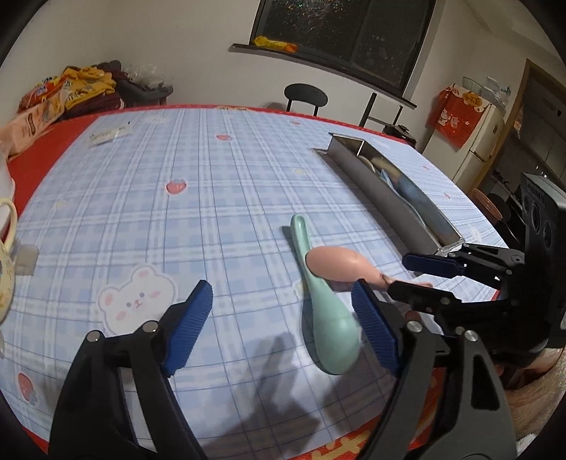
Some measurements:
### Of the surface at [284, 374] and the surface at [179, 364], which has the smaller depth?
the surface at [179, 364]

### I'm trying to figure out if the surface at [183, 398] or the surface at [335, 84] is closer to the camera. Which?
the surface at [183, 398]

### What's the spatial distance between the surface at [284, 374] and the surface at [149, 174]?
25.7 centimetres

